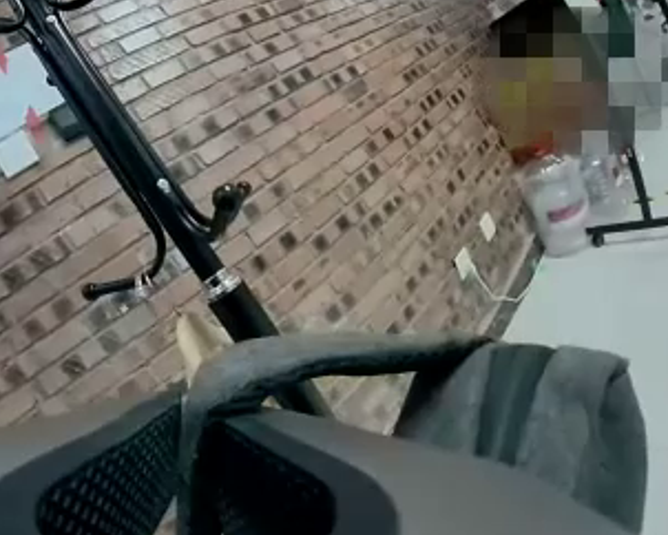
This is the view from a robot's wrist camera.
Give me the range from the camera to point (118, 381).
=> 599 mm
how far between point (153, 310) and point (175, 14)
=> 786 mm
i need the depth for point (36, 394)
=> 493 mm
How far does point (503, 189) lie from the point of view of this shot?
=> 1460 mm
